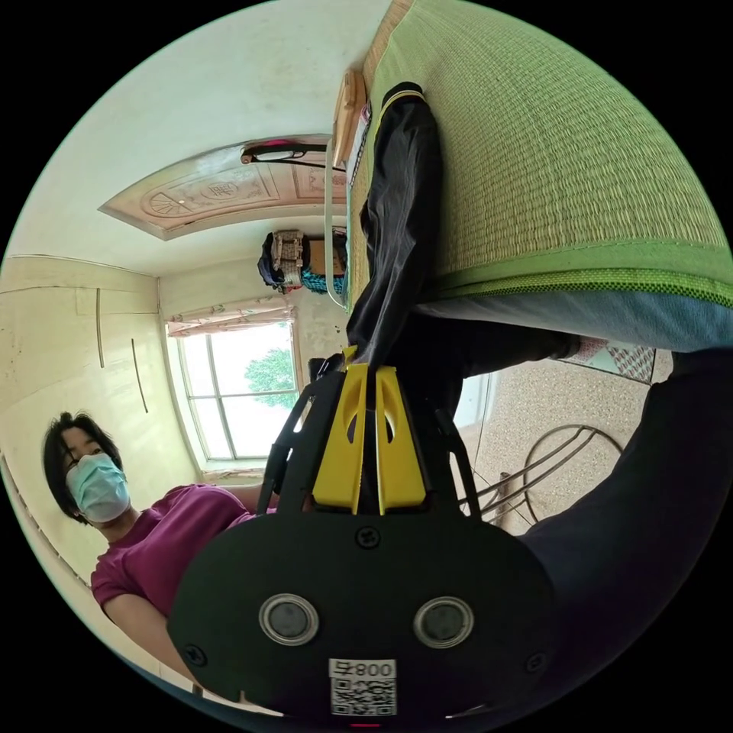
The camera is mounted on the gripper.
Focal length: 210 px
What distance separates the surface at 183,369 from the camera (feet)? Depth: 9.3 feet.
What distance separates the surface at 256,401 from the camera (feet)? Depth: 10.5 feet.
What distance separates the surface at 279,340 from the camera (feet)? Depth: 9.7 feet.
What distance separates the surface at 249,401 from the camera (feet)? Depth: 10.5 feet.
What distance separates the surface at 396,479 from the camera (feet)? Depth: 0.2 feet.
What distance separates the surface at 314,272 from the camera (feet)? Depth: 6.9 feet.
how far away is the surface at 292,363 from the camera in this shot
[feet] Maybe 9.8 feet.
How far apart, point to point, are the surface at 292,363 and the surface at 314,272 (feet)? About 4.6 feet.
